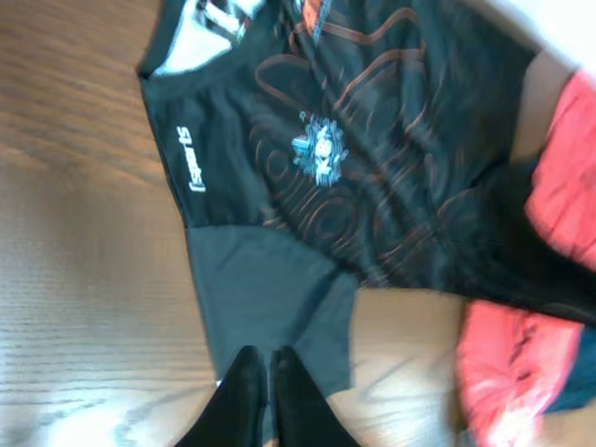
From where this photo was taken, how far away is the spot at (194, 355)?
A) 66 inches
B) 14 inches
C) 140 inches
D) 31 inches
B
Please tell me the depth of the spot at (577, 211) as seen from the camera.
A) 29 inches
B) 59 inches
C) 7 inches
D) 15 inches
A
Give me the depth of the spot at (468, 41).
A) 12 inches
B) 22 inches
B
What depth does the camera see the spot at (237, 316) at?
A) 30 inches
B) 8 inches
C) 15 inches
C
